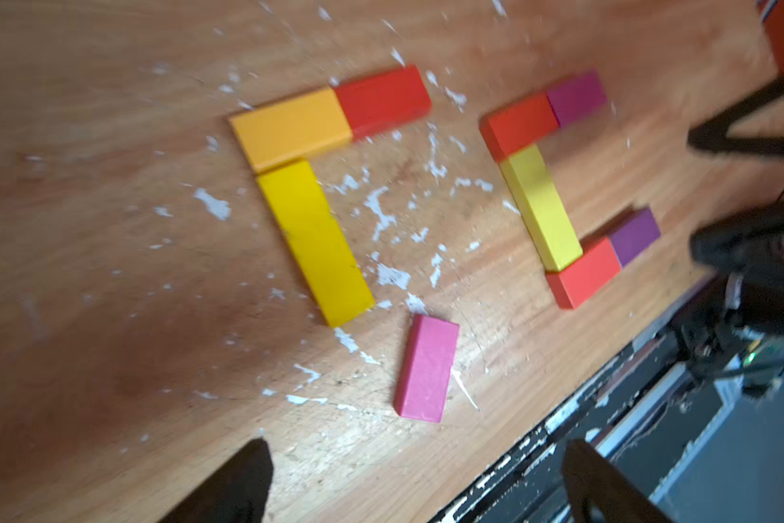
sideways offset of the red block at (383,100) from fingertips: 2.0 centimeters to the left
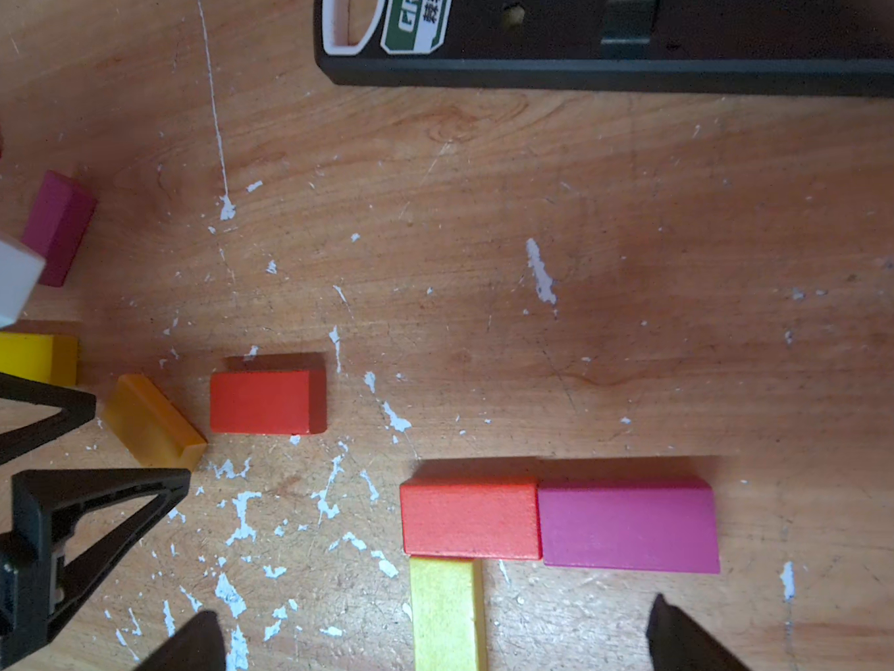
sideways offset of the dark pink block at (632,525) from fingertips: 7.1 centimeters to the right
